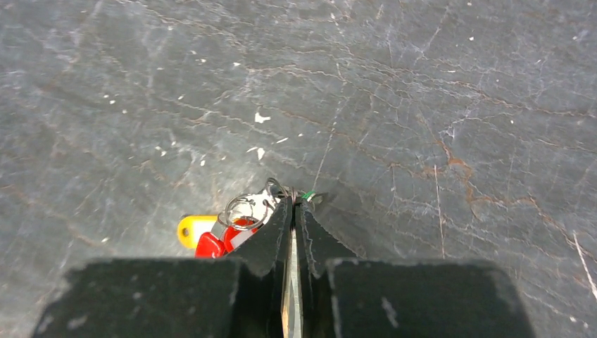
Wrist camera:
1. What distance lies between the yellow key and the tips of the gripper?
Estimated at 0.093 m.
